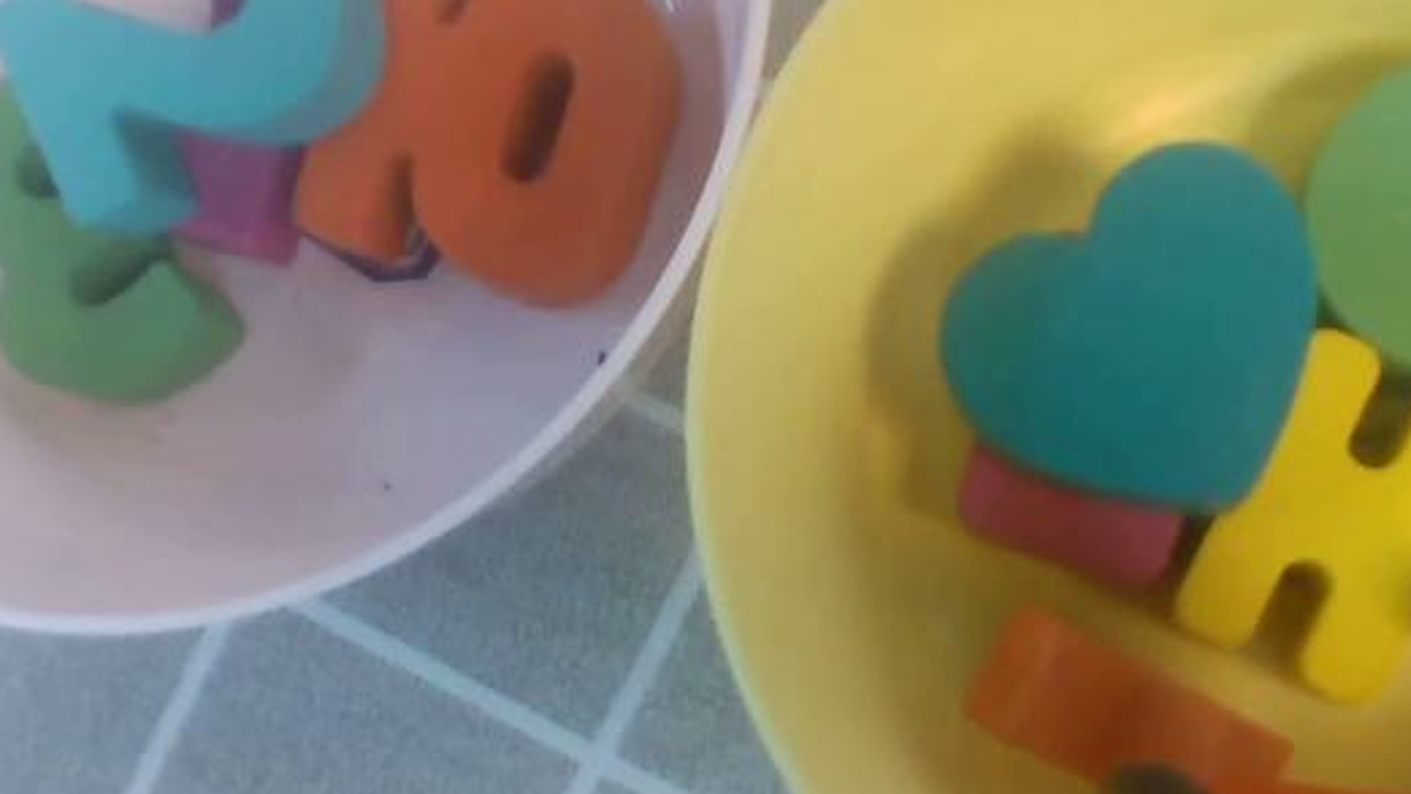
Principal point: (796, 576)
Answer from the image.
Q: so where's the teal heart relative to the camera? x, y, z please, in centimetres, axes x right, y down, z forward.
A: (3.2, -2.1, 15.9)
